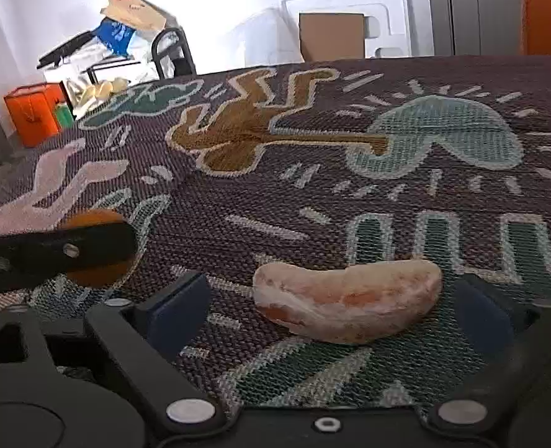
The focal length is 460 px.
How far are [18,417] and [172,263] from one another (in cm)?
20.4

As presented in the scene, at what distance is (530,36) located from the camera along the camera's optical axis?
473mm

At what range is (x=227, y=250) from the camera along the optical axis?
0.833ft

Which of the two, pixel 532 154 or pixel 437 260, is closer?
pixel 437 260

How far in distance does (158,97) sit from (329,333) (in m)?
0.362

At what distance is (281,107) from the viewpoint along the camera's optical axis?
0.372m

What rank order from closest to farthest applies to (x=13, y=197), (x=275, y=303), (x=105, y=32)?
(x=275, y=303) < (x=13, y=197) < (x=105, y=32)

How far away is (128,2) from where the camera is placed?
5.490ft

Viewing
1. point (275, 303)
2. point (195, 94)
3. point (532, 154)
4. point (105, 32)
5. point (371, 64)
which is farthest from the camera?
point (105, 32)

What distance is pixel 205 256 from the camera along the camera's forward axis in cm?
25.6

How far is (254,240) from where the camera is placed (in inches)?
9.98

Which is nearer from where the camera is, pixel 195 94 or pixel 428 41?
pixel 195 94

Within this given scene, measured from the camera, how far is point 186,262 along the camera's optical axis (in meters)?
0.255

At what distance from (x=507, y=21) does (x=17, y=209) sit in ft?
5.042

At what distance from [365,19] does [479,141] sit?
1385 millimetres

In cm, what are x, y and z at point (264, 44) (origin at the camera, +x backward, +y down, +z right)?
(-149.5, -60.5, -4.5)

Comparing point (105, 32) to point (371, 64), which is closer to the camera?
point (371, 64)

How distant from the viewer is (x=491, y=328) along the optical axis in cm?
10.2

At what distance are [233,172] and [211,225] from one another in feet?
0.180

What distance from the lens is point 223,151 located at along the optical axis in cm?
33.8

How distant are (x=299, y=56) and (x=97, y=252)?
5.004 feet

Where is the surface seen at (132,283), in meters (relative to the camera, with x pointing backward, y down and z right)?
(-0.249, 0.034, -0.080)

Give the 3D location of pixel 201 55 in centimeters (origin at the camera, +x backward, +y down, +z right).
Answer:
(-182.5, -69.1, -32.1)
